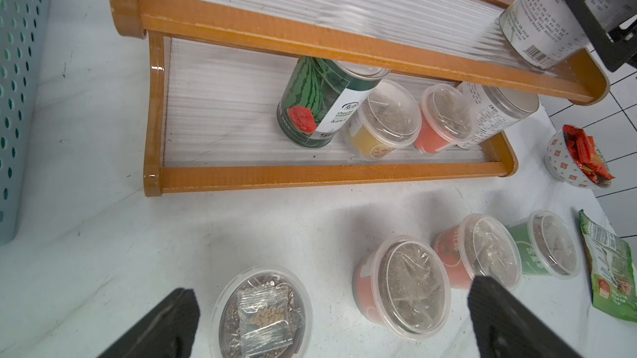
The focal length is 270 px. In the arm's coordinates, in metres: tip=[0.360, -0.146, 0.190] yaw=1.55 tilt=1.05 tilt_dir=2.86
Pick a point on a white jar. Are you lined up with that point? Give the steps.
White jar: at (546, 12)
Where the gripper would land if lowered vertically: (245, 301)
Offset right in the image ≈ 0.237 m
Offset up in the image ≈ 0.235 m
Image right, in the arm's axes = (cos(yaw), sin(yaw)) = (cos(1.55), sin(1.55)) = (0.021, 1.000)
Image up, in the arm's axes = (-sin(yaw), cos(yaw)) = (-1.000, 0.021)
Move = offset right × image right + offset up × image up = 0.237 × (0.021, 1.000) + 0.235 × (-1.000, 0.021) = (-0.230, 0.242) m
Target = tip + move = (0.360, -0.146) + (-0.230, 0.242) = (0.130, 0.096) m
Distance to move = √((-0.230)² + 0.242²) = 0.334 m
Lined up (within 0.02 m)? 0.334 ≥ 0.02, so no
